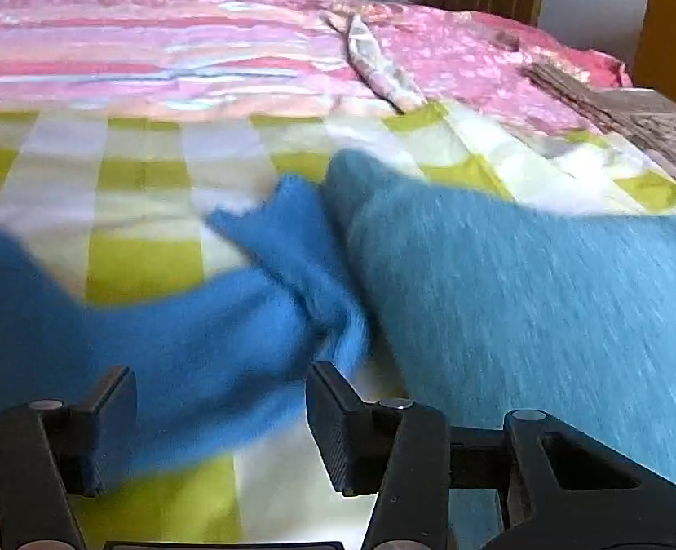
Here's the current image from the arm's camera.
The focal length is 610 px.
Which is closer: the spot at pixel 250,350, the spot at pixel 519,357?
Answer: spot at pixel 519,357
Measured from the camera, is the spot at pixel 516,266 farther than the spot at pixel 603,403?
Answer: Yes.
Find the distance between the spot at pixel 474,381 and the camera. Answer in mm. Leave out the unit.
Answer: 174
